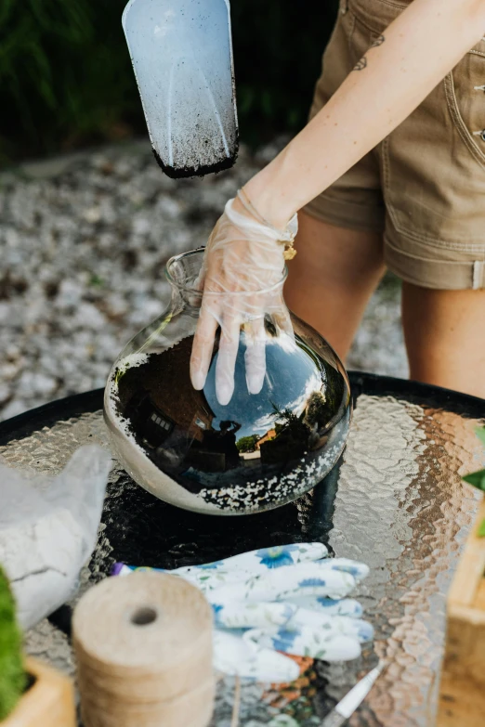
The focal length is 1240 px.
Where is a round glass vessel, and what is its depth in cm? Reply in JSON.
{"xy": [236, 430], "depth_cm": 111.1}
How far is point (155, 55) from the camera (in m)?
1.143
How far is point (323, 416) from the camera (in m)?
1.160
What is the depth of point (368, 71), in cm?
118.2
